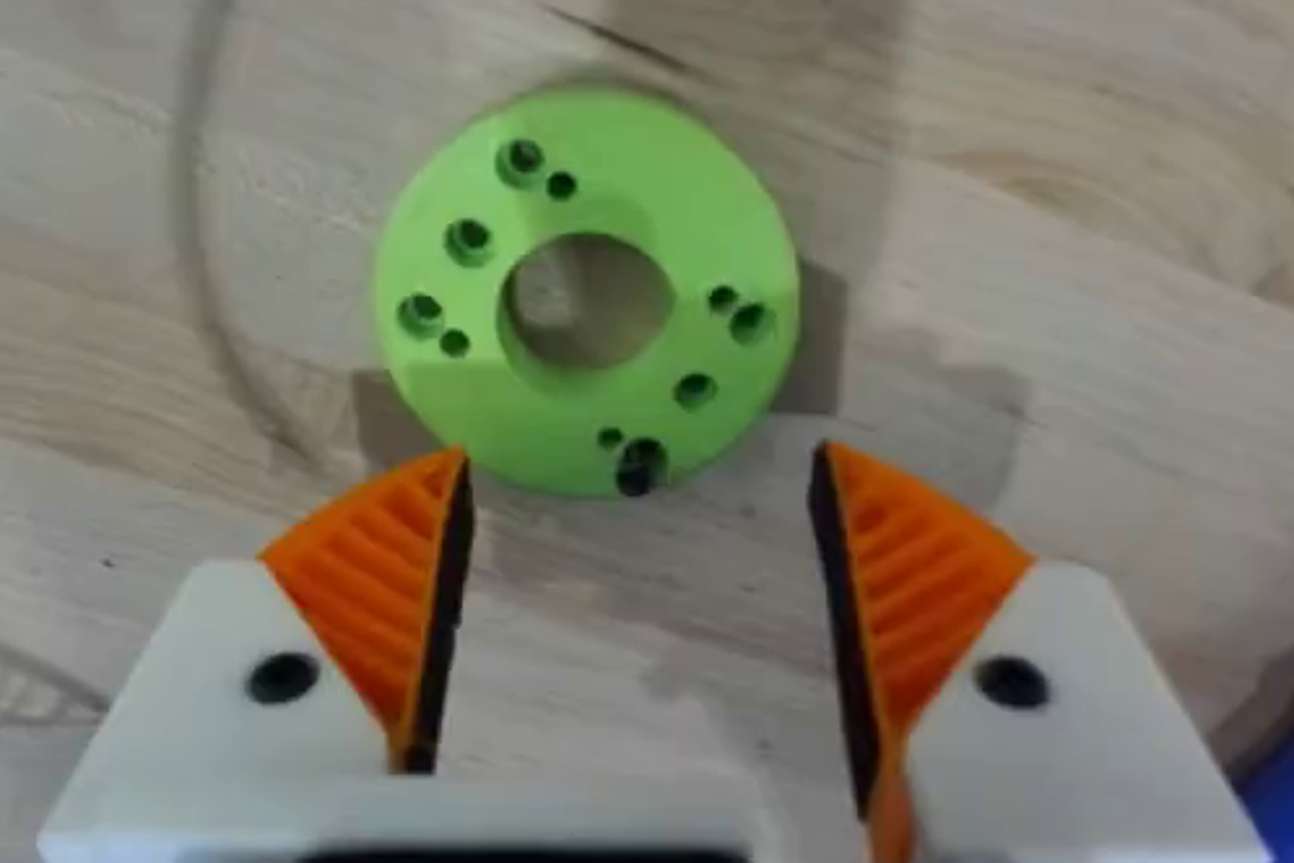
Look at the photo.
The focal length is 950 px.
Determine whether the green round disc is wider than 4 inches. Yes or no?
no
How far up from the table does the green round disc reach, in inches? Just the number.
0.8
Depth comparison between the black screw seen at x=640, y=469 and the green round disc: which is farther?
black screw
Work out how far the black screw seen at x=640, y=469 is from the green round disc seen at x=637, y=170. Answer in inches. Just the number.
2.6
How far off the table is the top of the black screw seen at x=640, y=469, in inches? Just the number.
0.8
